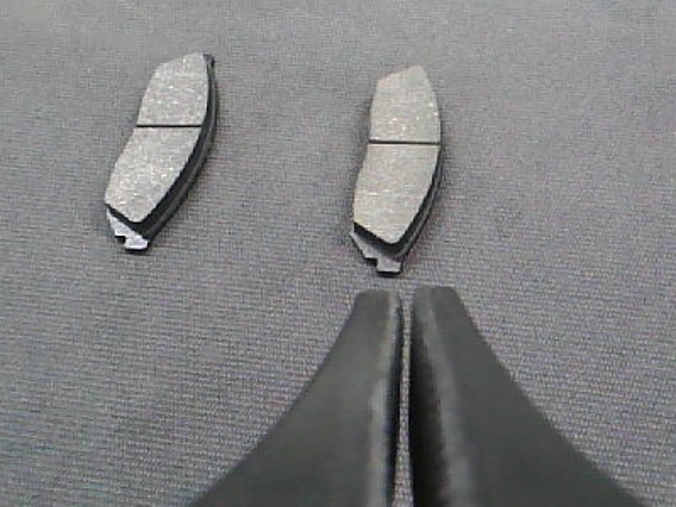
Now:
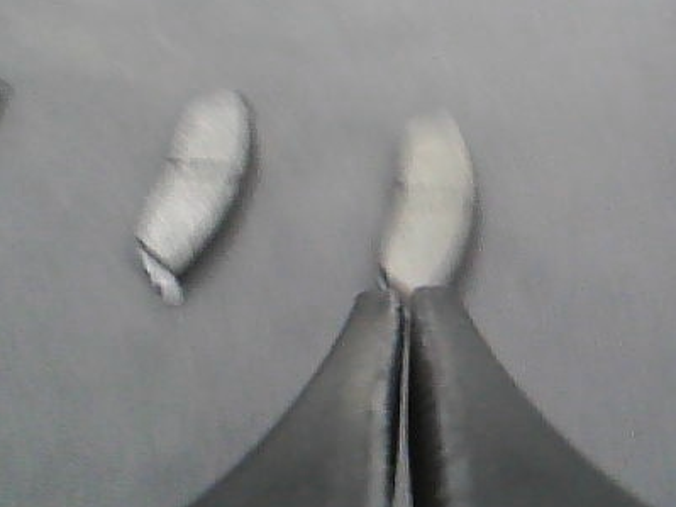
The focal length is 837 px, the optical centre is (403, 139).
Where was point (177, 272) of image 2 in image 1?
[146, 233]
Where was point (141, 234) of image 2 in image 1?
[110, 200]
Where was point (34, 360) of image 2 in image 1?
[2, 323]
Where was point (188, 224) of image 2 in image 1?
[159, 187]
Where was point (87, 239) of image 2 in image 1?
[51, 202]
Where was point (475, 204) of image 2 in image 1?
[445, 149]
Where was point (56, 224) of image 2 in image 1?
[20, 188]
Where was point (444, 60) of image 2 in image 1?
[411, 9]
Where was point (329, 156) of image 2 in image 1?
[296, 109]
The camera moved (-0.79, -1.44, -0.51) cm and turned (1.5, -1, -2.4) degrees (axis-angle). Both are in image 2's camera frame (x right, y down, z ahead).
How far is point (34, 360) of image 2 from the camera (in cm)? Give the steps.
Match in image 1: (2, 323)
Lens distortion: small
Corrected for the turn = (2, 323) rotated by (-1.5, 1, 2.4) degrees = (10, 328)
Parallax in y = 328 - 360 = -32 px
Pixels from centre = 328 - 139 = 189 px
Depth = (focal length × move down - pixels from centre × move ahead) / parallax = (837 × (-1.44) - 189 × (-0.51)) / (-32) = (-1205.28 - (-96.39)) / (-32) = -1108.89 / (-32) = 34.7 cm
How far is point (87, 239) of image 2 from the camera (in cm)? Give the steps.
Match in image 1: (51, 202)
Lens distortion: small
Corrected for the turn = (51, 202) rotated by (-1.5, 1, 2.4) degrees = (65, 209)
Parallax in y = 209 - 239 = -30 px
Pixels from centre = 209 - 139 = 70 px
Depth = (focal length × move down - pixels from centre × move ahead) / parallax = (837 × (-1.44) - 70 × (-0.51)) / (-30) = (-1205.28 - (-35.7)) / (-30) = -1169.58 / (-30) = 39.0 cm
